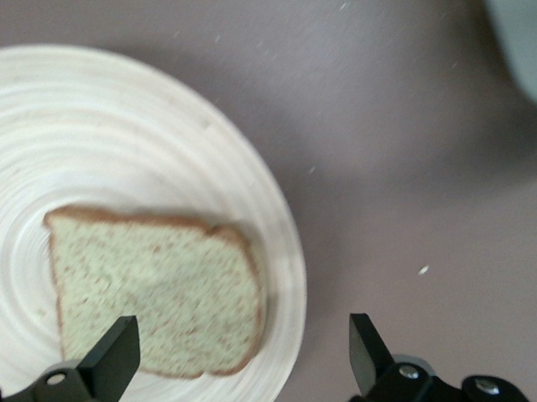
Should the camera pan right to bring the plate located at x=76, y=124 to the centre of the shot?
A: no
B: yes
A: no
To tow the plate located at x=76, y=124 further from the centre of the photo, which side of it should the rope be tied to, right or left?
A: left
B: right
A: left
